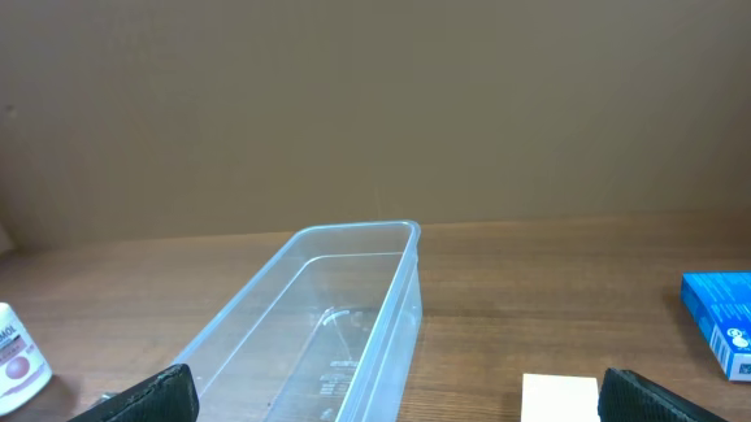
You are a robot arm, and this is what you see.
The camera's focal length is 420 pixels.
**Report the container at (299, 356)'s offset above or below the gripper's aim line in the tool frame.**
down 8.1 in

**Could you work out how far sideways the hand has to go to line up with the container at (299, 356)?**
left 4.2 in

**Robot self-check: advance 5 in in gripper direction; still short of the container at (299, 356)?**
yes

